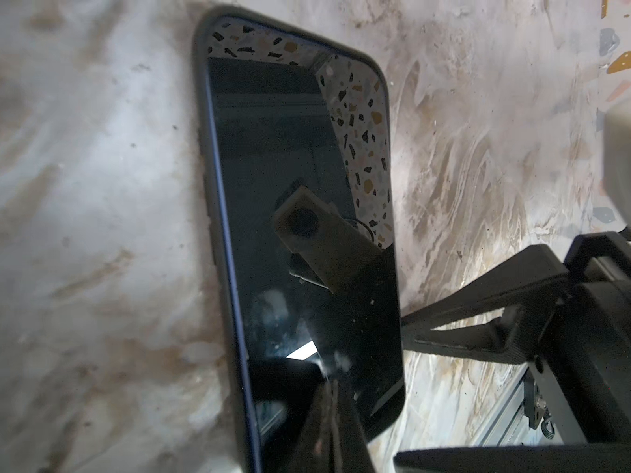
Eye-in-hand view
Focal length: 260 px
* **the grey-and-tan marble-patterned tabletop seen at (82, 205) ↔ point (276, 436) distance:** 9.1 centimeters.
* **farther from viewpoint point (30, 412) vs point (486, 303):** Point (486, 303).
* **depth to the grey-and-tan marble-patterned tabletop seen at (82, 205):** 7.1 centimeters.
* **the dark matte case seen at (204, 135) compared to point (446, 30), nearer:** The dark matte case seen at (204, 135).
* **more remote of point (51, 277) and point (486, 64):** Point (486, 64).
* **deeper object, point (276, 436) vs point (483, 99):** Point (483, 99).
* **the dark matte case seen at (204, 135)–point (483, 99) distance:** 19.6 centimeters.
